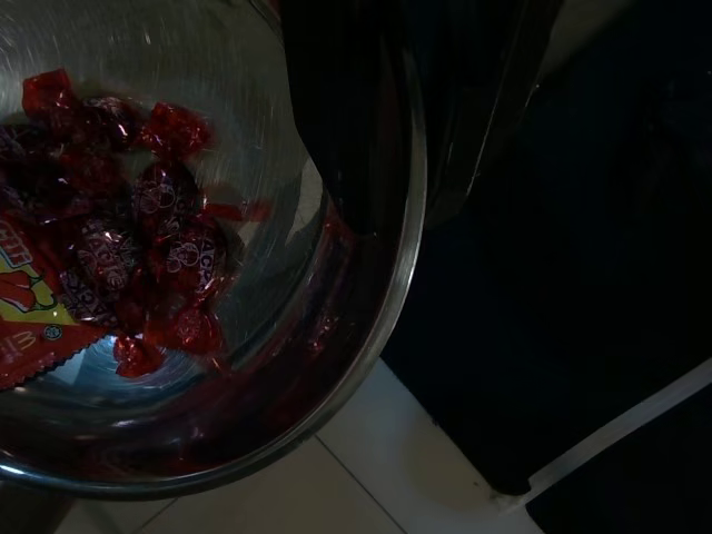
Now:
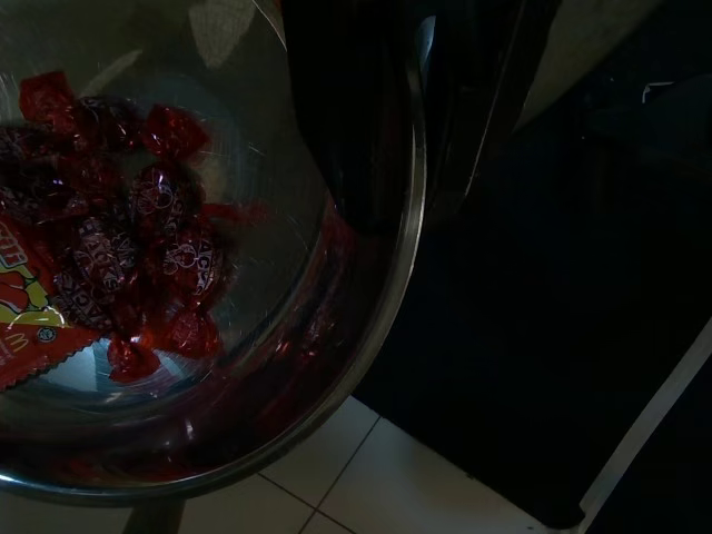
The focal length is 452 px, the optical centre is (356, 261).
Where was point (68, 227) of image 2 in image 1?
moved
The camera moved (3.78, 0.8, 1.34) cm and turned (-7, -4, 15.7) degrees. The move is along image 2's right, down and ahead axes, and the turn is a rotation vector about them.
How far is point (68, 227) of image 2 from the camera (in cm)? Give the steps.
Match in image 1: it moved, so can't triangulate
Depth ≈ 13.4 cm
